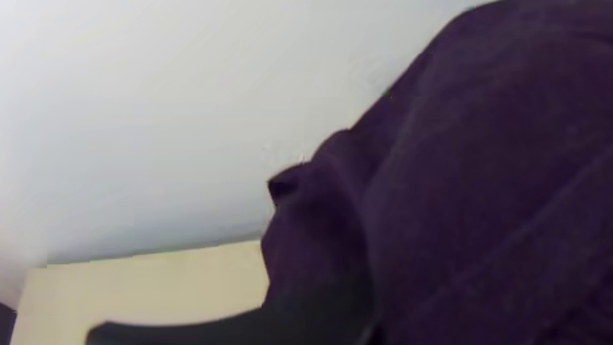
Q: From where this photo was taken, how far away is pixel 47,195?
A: I'd say 70.5 centimetres.
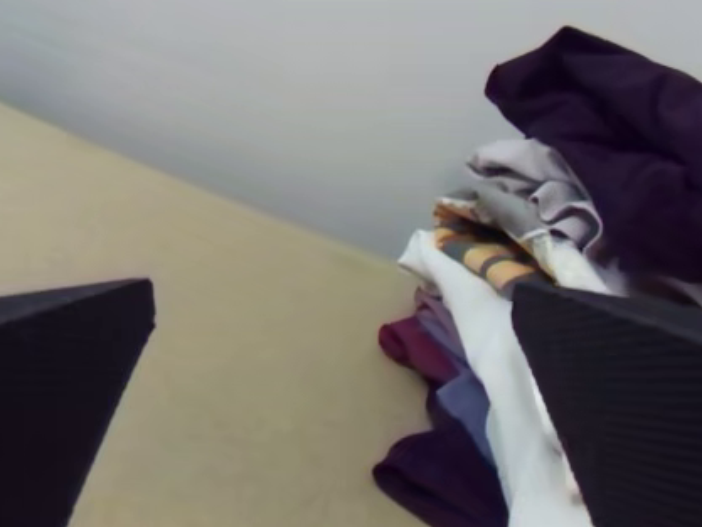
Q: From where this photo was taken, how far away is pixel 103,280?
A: I'd say 35.8 centimetres.
